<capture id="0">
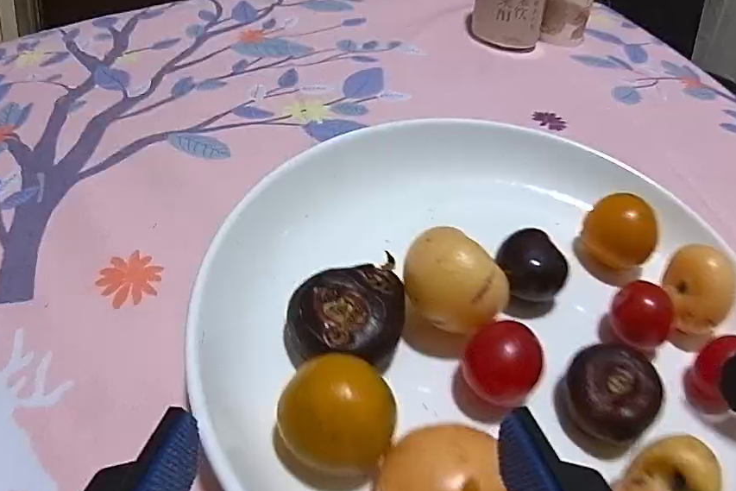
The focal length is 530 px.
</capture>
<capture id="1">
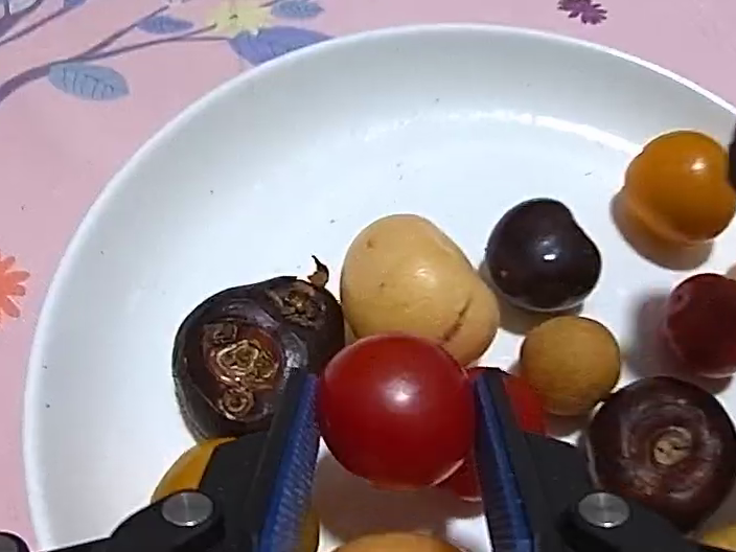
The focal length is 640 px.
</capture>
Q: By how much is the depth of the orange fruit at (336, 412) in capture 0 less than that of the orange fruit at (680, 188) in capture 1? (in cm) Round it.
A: 4 centimetres
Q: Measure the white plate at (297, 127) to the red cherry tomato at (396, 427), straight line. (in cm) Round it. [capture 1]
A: about 13 centimetres
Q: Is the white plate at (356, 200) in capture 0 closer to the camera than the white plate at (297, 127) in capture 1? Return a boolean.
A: false
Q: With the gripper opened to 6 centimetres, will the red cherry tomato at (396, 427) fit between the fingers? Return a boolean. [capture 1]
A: true
